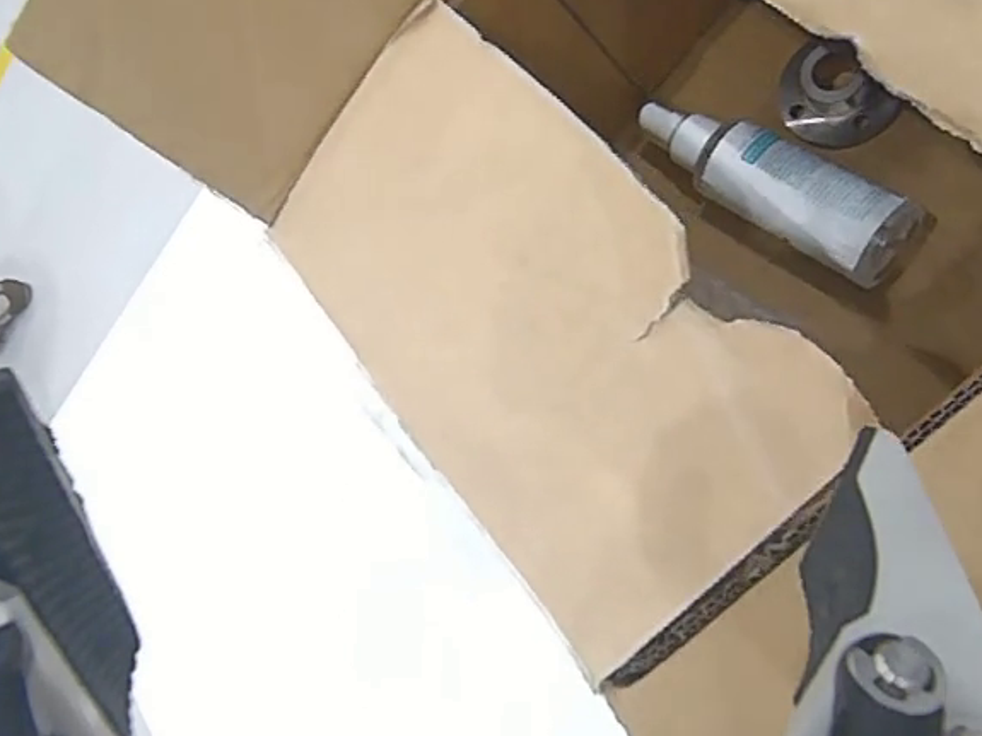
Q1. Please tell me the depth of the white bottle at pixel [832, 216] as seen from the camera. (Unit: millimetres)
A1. 342 mm

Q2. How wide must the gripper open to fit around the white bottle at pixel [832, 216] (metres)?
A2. 0.038 m

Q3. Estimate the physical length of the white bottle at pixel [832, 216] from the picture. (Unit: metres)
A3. 0.137 m

